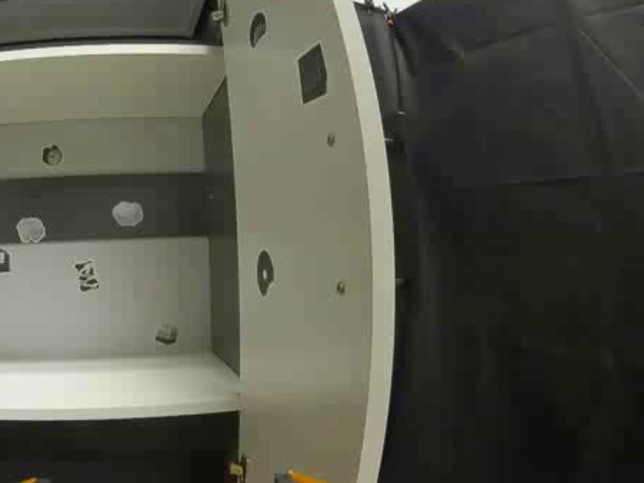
Compared with the surface at (351,417), the surface at (64,253) is farther from the lens by 37.4 centimetres.
Compared with the surface at (102,389), the surface at (511,352) is farther from the lens by 44.9 centimetres.
Compared with the surface at (292,112), the surface at (471,73) is farther from the lens by 69.3 centimetres.
The direct distance between the surface at (182,225) and the surface at (511,352) works out to 73.6 centimetres.
Seen from the camera, the surface at (182,225) lies at a depth of 70.8 centimetres.
Measured in 3D, the distance from the surface at (471,73) to the surface at (351,417) is 103.4 centimetres.
Going straight from the surface at (102,389) to the surface at (64,253) covers 29.2 centimetres.
